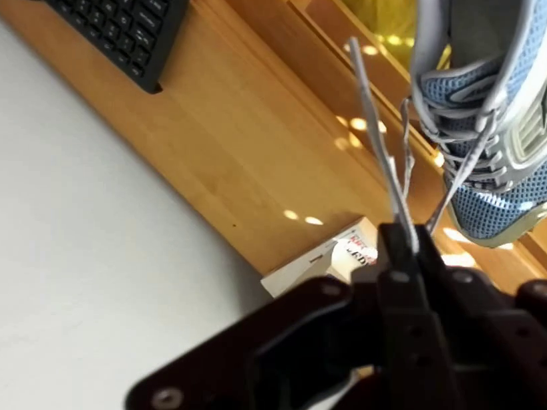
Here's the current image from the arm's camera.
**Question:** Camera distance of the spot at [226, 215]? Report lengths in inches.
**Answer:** 23 in.

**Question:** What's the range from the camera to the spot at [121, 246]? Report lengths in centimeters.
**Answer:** 57 cm.

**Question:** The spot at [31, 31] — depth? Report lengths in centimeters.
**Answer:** 59 cm.

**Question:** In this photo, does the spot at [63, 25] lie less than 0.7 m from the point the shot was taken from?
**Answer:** Yes.

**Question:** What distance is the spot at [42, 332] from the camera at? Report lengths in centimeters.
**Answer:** 50 cm.

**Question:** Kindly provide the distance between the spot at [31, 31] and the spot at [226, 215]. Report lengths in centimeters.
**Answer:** 31 cm.

